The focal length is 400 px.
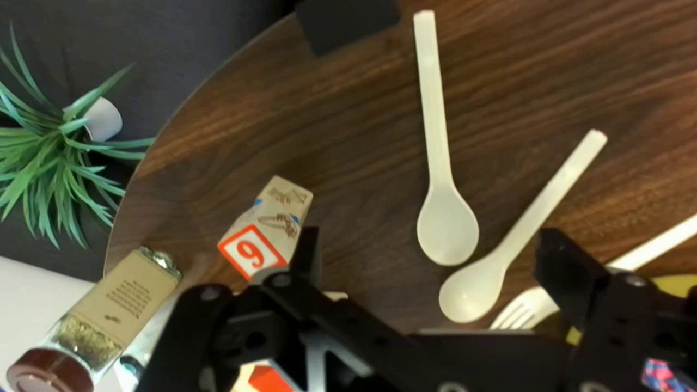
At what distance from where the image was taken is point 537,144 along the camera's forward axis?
22.3 centimetres

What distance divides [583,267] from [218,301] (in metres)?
0.111

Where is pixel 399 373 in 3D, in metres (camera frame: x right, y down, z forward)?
(0.009, 0.032, 0.073)

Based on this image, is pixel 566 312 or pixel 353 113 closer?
pixel 566 312

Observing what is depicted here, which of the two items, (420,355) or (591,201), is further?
(591,201)

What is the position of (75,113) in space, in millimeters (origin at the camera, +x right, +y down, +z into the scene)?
(-521, -158, 755)

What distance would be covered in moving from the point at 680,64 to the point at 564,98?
5.2 cm

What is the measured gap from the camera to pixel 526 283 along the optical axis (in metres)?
0.267

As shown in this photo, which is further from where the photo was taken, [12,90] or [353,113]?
[12,90]

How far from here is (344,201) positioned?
26.0cm

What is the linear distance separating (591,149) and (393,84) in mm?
113

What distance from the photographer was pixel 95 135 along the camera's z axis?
0.902m

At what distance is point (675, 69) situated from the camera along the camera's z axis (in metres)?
0.196

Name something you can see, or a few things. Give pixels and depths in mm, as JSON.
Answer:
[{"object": "fork", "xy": [525, 310], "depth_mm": 273}]

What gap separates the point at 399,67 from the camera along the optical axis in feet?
0.708

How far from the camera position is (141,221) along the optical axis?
29.6 cm

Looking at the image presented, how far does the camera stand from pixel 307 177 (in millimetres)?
256

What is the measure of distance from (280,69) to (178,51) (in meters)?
0.769
